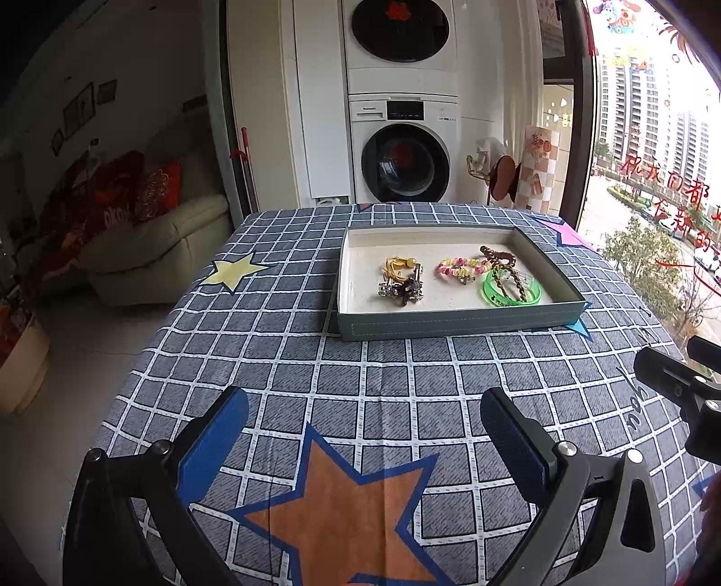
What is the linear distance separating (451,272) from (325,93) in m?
1.395

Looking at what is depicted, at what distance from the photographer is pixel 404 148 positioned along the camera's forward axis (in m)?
1.243

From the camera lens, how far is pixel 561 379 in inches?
8.60

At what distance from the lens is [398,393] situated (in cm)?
22.9

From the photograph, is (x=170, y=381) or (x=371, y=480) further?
(x=170, y=381)

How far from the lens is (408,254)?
408 mm

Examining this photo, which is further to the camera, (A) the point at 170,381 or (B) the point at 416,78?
(B) the point at 416,78

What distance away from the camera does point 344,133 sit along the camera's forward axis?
1.298 m

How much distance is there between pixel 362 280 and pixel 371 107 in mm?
1311

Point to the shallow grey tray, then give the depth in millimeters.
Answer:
(455, 324), 267 millimeters

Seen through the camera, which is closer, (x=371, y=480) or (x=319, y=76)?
(x=371, y=480)

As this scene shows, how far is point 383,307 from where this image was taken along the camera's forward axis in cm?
31.7

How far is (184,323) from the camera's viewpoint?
12.56 inches

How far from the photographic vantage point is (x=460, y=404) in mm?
215

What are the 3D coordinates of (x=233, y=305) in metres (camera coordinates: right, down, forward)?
(-0.171, -0.004, 0.339)

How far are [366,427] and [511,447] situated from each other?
0.147m

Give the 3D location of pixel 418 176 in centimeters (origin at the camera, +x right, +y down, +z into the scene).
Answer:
(28.3, -68.6, 130.8)

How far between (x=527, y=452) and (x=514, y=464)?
10 millimetres
